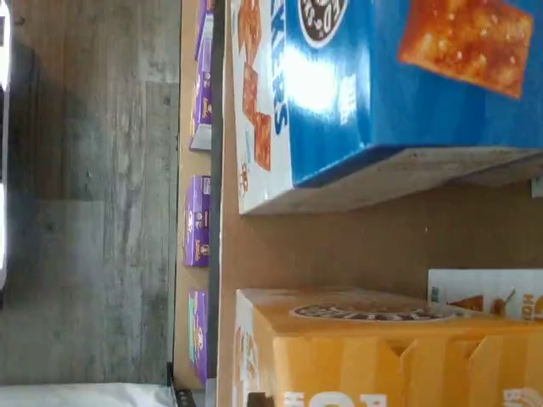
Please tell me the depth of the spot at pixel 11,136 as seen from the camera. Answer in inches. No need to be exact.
39 inches.
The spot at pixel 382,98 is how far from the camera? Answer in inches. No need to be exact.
5 inches.
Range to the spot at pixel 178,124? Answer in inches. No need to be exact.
41 inches.
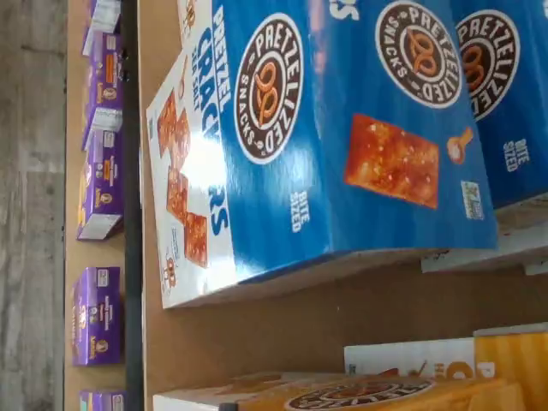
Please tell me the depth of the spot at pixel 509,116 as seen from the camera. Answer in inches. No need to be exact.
9 inches.
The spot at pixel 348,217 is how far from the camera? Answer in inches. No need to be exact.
6 inches.
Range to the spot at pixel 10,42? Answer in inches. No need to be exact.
42 inches.
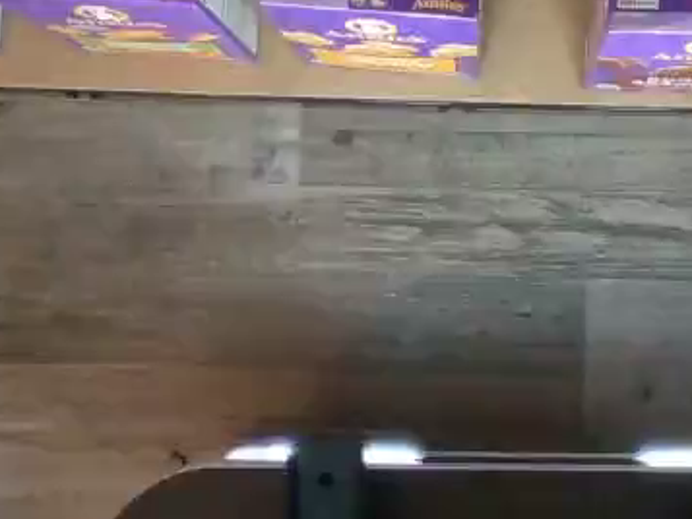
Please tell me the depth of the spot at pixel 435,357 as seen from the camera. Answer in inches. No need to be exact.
39 inches.
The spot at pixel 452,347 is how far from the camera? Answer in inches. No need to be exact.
39 inches.
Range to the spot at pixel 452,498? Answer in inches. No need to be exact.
26 inches.
